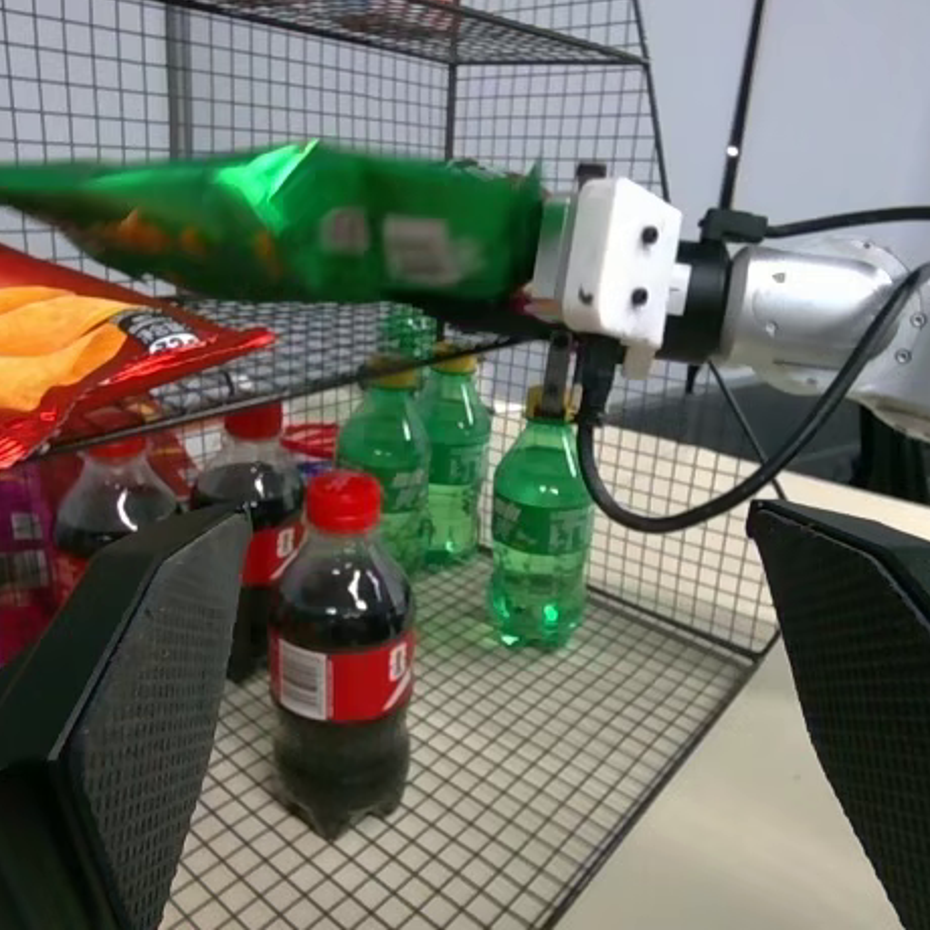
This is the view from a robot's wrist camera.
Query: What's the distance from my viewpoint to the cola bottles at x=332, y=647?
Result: Around 302 millimetres
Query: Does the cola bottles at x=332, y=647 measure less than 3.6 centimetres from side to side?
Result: No
